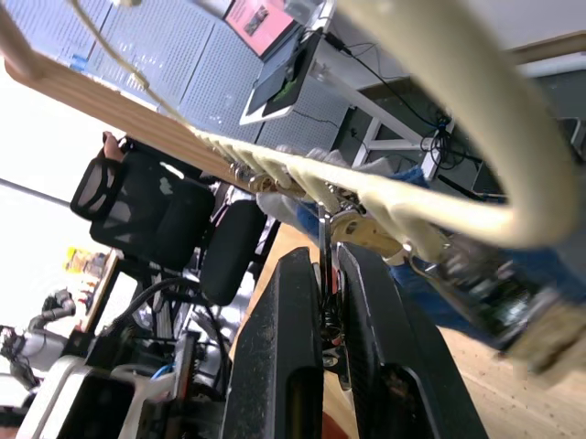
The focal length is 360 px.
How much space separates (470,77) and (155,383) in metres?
0.22

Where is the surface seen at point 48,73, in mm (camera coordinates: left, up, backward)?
(243, 143, -349)

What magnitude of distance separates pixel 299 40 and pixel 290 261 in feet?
4.00

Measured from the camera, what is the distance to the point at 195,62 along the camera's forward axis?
1623mm

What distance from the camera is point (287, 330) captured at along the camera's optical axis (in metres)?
0.07

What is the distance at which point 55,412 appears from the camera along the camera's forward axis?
0.16 metres

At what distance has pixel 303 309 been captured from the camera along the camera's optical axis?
2.75 inches

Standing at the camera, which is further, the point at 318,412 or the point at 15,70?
the point at 15,70

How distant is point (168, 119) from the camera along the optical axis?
1.261ft

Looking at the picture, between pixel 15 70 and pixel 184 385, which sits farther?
pixel 15 70

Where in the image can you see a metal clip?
[322,251]

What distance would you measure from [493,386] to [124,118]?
1.396 ft

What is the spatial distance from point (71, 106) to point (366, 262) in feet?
1.28

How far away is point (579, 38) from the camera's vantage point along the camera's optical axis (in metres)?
1.02

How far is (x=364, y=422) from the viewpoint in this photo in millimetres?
65

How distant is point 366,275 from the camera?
0.254ft

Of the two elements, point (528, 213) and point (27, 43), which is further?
point (27, 43)

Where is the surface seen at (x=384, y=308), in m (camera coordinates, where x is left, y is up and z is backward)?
(-0.018, -0.018, -0.069)
